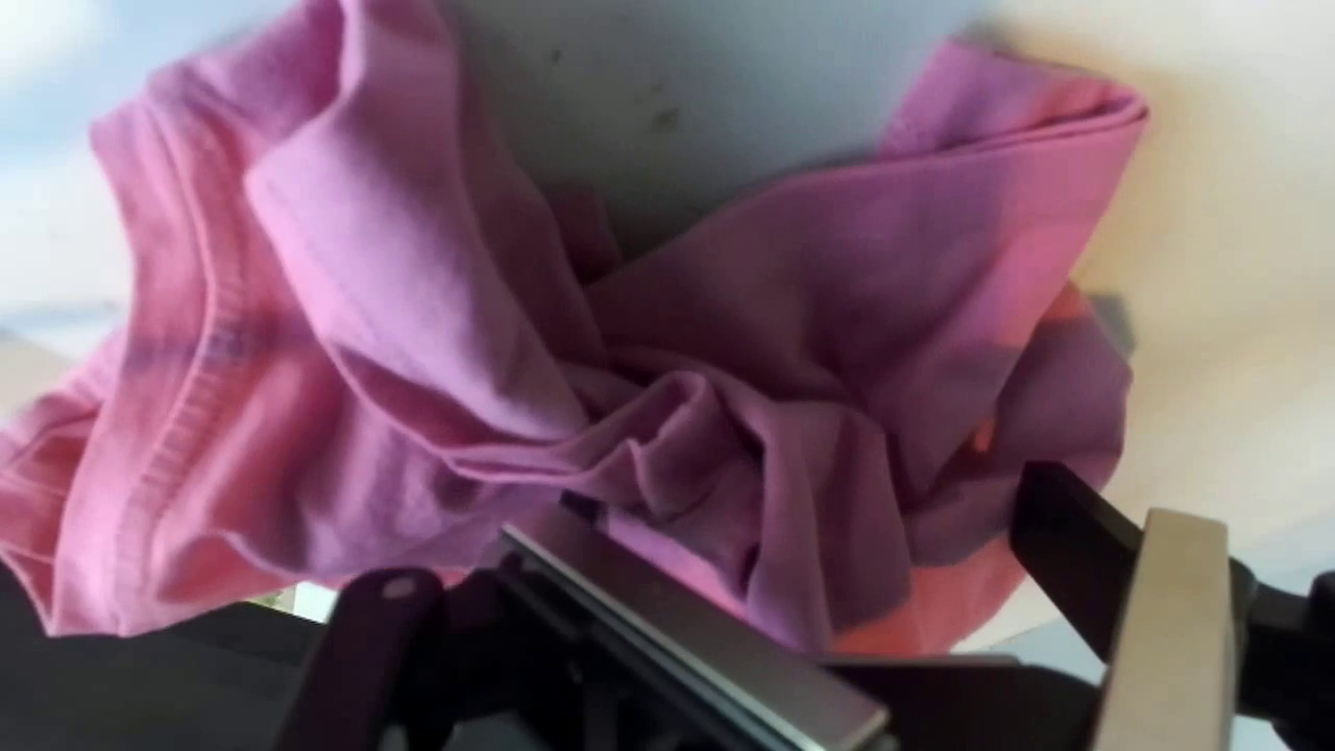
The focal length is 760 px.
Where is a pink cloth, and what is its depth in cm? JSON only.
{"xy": [647, 416], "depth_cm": 12.6}
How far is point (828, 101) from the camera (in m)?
0.124
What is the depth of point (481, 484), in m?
0.134
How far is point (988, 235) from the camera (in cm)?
13.0
